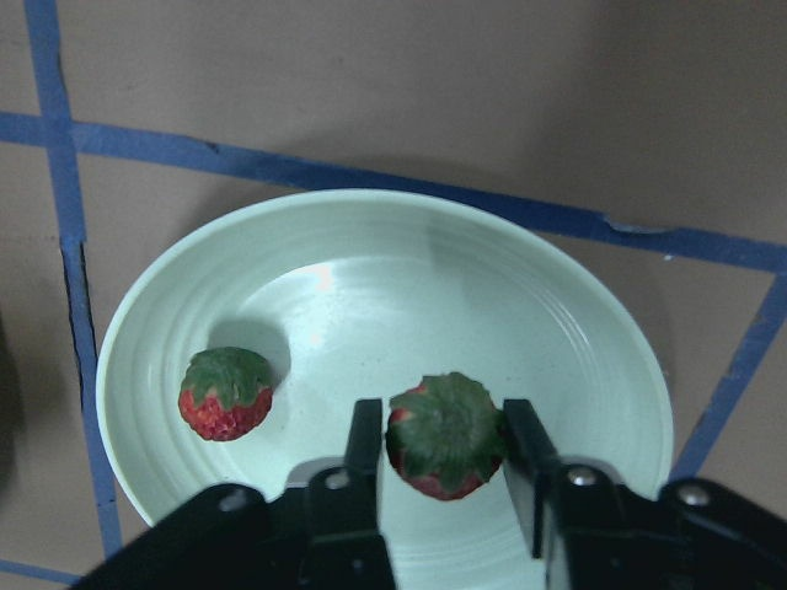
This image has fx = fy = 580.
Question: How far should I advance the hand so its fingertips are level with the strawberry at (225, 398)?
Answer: about 0.026 m

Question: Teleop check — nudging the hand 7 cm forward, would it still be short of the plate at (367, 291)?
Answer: nope

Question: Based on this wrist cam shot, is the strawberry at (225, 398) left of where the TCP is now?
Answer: yep

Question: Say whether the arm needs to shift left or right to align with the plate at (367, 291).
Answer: left

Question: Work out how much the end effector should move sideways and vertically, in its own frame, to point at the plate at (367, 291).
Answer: left: 0.024 m / up: 0.032 m

